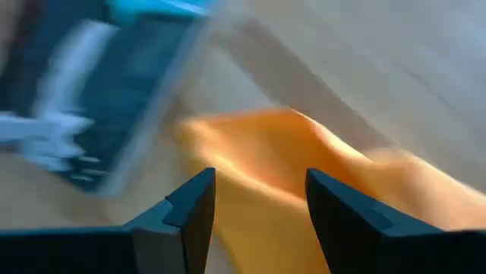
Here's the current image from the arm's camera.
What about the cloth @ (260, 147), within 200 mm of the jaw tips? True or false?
true

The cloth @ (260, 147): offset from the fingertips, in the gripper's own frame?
right: 4 mm, then down: 26 mm, then forward: 96 mm

